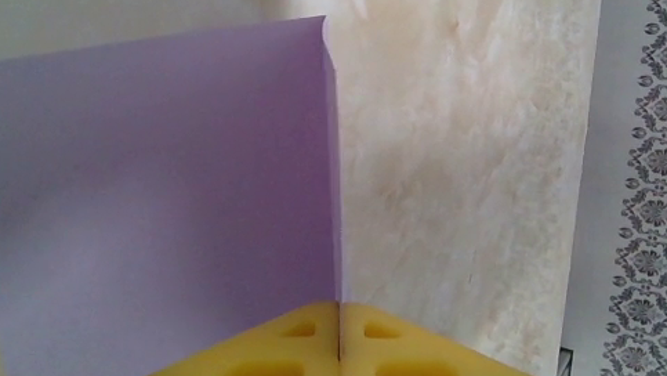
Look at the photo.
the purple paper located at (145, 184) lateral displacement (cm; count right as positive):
-4.5
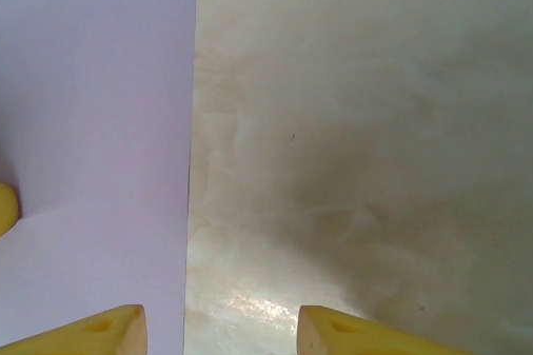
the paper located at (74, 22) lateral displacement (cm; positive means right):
-5.2
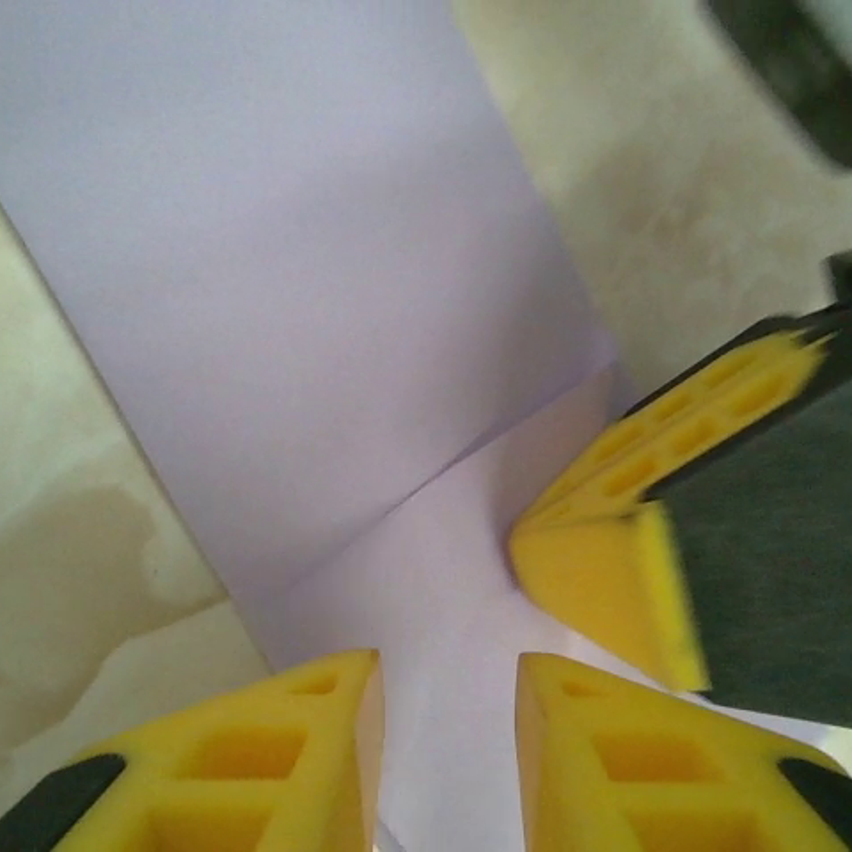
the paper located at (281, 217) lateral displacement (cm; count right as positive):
-3.0
